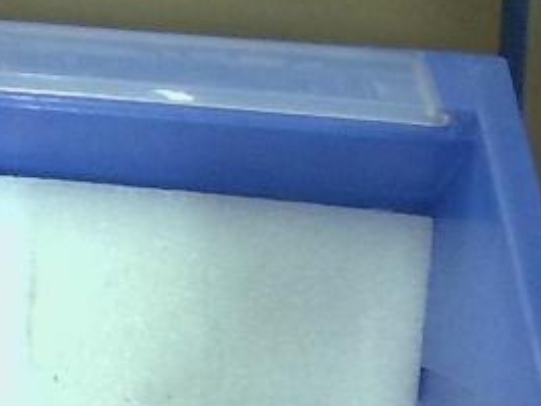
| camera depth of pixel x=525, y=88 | 0.363 m. |
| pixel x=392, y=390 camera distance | 0.323 m. |
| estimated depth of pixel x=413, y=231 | 0.330 m. |
